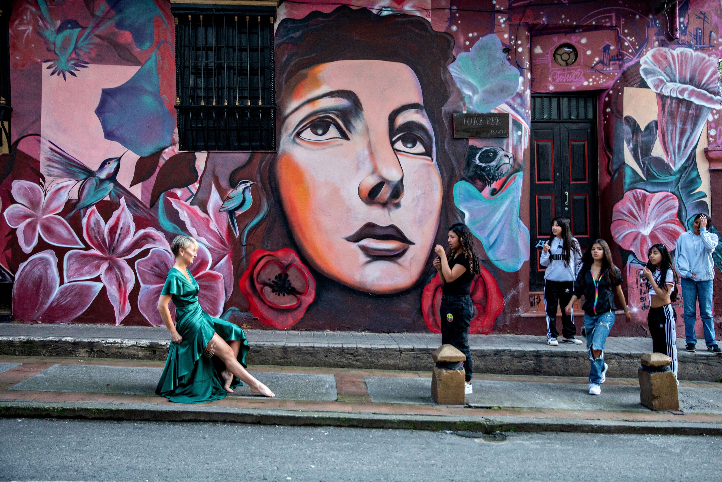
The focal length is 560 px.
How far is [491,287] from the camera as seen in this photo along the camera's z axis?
8.57 meters

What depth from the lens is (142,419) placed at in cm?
508

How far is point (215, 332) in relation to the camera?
5703mm

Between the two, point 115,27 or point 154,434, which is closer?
point 154,434

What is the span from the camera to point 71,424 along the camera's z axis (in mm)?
4891

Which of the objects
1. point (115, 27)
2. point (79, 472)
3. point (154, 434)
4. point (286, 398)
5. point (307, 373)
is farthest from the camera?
point (115, 27)

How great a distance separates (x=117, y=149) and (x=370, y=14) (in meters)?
4.29

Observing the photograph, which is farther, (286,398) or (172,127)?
(172,127)

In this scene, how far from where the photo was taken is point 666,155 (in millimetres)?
8781

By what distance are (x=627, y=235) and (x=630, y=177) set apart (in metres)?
0.90

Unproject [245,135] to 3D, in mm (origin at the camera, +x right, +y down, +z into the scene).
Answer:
(-1765, -1605, 8453)

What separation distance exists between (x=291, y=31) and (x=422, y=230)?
11.8ft

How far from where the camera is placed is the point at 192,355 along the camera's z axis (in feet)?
18.0

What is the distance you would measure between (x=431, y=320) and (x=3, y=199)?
260 inches

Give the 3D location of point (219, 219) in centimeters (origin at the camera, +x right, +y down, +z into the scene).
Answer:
(-212, -32, 831)

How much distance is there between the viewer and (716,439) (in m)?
5.31

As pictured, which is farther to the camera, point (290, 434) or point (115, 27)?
point (115, 27)

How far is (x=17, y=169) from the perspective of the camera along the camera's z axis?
8.20 meters

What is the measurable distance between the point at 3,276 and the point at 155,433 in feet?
16.5

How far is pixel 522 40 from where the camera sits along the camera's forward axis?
28.3ft

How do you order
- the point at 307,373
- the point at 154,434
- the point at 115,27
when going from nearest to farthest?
the point at 154,434 → the point at 307,373 → the point at 115,27

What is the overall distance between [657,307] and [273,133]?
572cm

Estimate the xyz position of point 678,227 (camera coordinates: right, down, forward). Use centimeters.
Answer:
(503, -22, 880)
